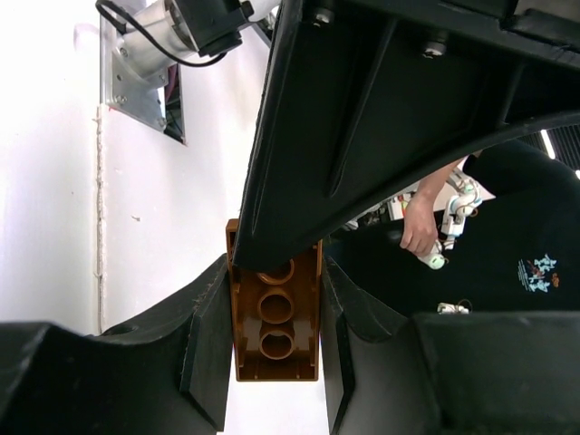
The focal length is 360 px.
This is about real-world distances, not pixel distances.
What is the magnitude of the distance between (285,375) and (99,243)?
27.4cm

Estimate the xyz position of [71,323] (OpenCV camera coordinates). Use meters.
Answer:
(-0.186, 0.088, 0.294)

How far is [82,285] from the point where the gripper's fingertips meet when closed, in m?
0.245

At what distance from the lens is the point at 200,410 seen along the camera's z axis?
0.260 feet

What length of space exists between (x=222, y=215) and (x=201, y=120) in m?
0.148

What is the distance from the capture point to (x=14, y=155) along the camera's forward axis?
11.17 inches

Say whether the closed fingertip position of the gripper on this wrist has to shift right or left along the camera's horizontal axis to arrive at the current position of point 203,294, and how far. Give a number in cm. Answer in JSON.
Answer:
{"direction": "left", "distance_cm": 1.8}

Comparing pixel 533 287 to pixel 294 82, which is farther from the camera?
pixel 533 287

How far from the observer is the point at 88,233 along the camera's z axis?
328mm

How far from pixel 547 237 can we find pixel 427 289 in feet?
0.929

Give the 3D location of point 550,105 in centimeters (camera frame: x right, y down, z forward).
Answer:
(6.5, -2.8, 8.9)

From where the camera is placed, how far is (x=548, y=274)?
0.763 metres

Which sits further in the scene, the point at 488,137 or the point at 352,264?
the point at 352,264

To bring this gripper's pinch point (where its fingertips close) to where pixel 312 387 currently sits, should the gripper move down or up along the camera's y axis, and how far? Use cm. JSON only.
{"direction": "down", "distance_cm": 30.0}

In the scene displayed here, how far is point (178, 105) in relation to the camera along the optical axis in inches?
19.59

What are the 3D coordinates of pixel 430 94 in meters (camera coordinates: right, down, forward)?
(0.035, -0.031, 0.089)

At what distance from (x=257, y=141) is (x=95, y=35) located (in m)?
0.410

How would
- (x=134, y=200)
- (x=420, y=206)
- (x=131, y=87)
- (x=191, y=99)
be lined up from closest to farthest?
(x=134, y=200), (x=131, y=87), (x=191, y=99), (x=420, y=206)

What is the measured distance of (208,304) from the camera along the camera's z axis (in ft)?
0.301

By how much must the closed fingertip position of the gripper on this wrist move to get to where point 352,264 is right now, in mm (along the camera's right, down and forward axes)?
(166, 107, 820)

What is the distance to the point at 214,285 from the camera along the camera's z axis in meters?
0.107

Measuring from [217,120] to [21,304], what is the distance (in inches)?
15.90

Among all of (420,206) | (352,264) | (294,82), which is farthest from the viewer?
(352,264)

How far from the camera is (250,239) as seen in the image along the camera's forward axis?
106 mm

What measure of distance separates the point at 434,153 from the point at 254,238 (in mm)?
56

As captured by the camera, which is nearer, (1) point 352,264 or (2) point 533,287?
(2) point 533,287

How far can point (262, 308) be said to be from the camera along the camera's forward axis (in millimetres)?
126
